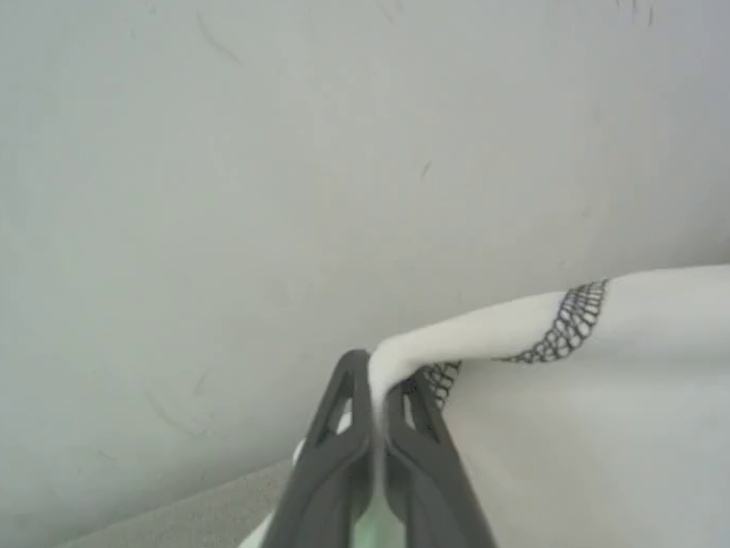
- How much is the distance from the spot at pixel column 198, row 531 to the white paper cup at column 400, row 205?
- No white paper cup in this image.
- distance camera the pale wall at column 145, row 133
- Roughly 308 millimeters.
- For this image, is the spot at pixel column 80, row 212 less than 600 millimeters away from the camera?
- Yes.
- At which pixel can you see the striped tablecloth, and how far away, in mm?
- Not in frame.
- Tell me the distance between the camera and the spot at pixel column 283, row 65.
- Roughly 309 millimeters.
